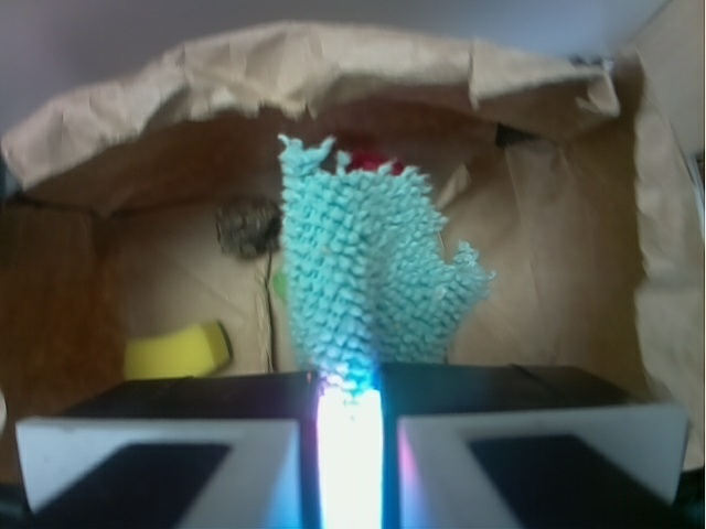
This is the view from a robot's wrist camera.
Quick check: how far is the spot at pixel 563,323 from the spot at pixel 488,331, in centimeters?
4.1
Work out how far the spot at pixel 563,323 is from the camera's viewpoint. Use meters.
0.189
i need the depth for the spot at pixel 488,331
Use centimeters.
19.2
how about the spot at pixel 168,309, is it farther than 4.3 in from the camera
yes
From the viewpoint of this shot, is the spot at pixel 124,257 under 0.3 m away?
yes
